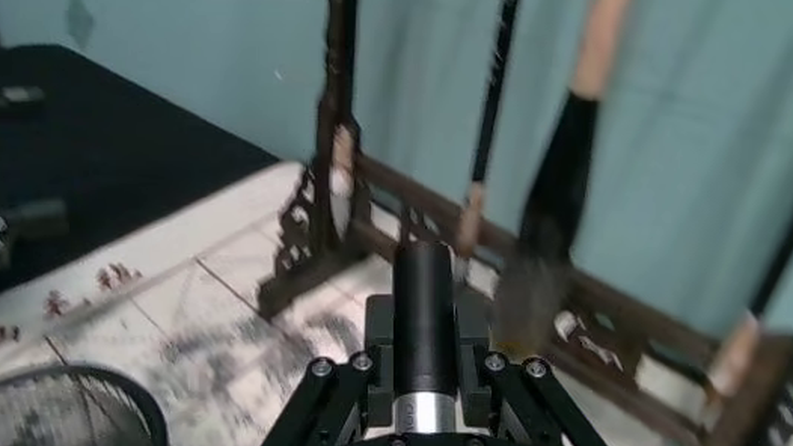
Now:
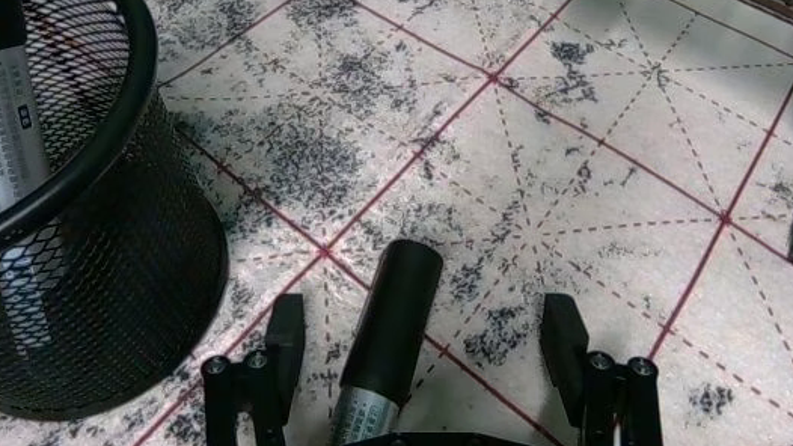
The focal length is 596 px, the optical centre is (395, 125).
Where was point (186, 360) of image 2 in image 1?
out of view
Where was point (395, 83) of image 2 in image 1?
hidden
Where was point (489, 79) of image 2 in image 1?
hidden
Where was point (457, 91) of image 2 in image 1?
hidden
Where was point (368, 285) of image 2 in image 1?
out of view
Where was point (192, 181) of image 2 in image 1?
out of view
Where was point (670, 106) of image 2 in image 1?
out of view
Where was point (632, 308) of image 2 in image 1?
out of view
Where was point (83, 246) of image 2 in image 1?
out of view
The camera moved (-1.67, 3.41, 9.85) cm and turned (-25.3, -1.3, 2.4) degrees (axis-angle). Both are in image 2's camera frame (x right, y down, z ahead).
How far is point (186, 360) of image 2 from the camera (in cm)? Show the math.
Same point in image 1: out of view, so can't triangulate
Depth by eye ≈ 17.4 cm
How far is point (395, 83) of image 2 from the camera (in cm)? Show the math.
Same point in image 1: hidden, so can't triangulate
Depth by eye ≈ 24.1 cm
